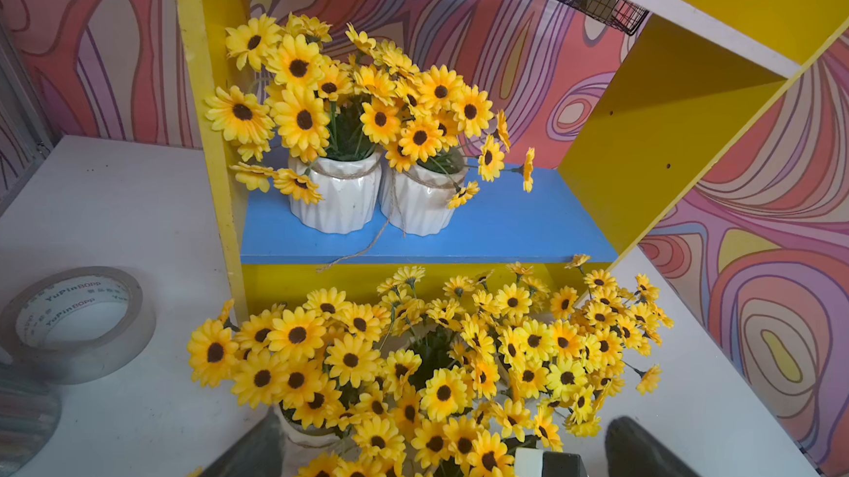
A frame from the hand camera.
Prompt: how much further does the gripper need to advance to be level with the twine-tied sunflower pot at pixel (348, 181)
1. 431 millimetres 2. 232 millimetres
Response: 2.

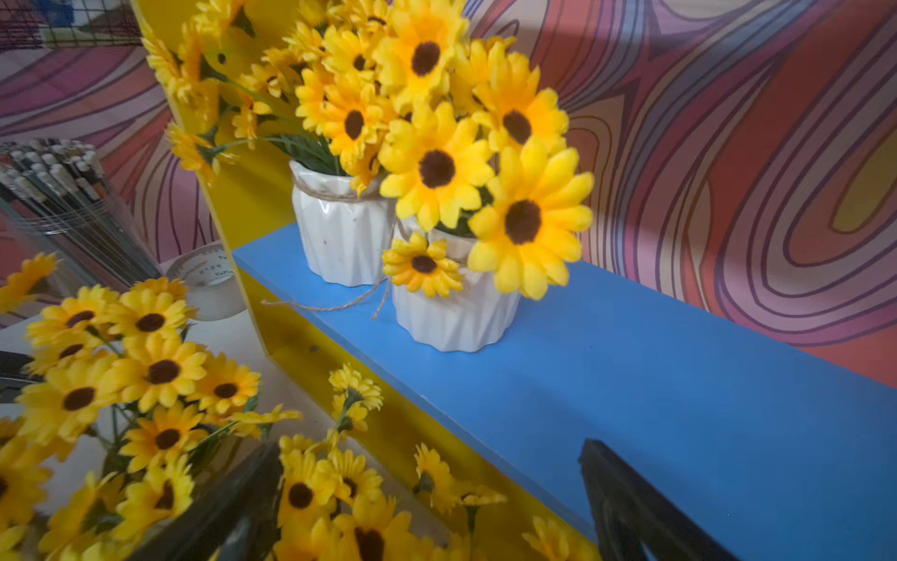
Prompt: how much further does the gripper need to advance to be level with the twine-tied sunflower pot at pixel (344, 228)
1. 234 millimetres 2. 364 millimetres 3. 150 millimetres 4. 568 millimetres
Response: 3.

